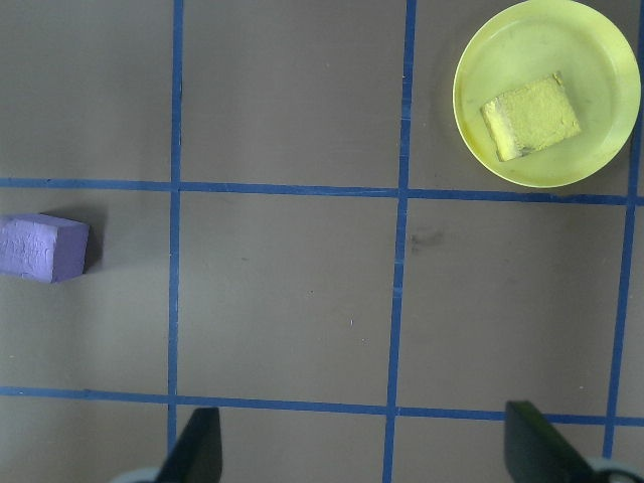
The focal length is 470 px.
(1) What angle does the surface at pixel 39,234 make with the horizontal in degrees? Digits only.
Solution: 1
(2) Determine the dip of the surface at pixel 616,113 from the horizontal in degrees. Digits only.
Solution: 34
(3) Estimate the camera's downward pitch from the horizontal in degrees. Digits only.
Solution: 84
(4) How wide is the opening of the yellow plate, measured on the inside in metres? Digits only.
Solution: 0.168
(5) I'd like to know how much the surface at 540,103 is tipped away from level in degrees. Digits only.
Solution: 4
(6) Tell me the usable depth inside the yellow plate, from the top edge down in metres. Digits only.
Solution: 0.015
